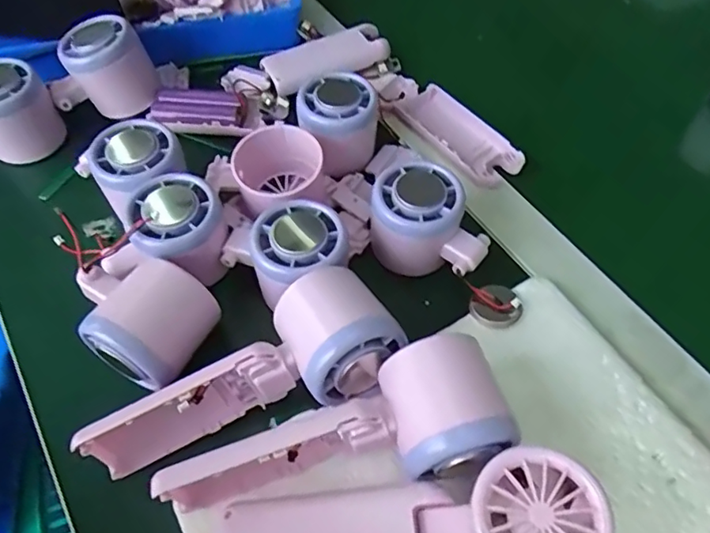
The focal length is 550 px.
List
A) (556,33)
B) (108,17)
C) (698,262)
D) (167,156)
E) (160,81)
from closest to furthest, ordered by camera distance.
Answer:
(167,156) < (108,17) < (160,81) < (556,33) < (698,262)

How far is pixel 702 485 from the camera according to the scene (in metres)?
0.279

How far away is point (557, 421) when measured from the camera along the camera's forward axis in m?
0.298

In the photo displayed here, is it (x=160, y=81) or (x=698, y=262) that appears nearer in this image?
(x=160, y=81)

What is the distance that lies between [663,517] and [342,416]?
0.556 ft

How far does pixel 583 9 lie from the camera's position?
667 mm

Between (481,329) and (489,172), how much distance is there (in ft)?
0.408

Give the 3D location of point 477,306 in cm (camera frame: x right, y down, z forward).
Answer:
(7.4, 2.4, 33.1)

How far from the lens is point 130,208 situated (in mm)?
325

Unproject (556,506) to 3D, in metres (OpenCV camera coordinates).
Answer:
(0.081, 0.097, 0.222)

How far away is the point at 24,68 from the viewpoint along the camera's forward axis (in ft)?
1.242

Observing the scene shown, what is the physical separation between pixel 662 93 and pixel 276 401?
24.77 inches

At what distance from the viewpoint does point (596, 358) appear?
312 mm

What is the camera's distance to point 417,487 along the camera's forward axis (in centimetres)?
24.6

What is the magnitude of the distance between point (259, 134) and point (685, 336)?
69.9 centimetres

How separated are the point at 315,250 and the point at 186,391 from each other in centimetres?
9.9

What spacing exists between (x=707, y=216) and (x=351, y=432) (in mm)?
673

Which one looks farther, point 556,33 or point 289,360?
point 556,33

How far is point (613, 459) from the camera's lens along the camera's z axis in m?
0.286

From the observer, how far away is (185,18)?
0.433 metres

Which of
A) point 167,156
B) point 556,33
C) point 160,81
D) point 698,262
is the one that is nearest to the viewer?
point 167,156

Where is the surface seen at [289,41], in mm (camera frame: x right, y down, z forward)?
(-56, -194, 473)
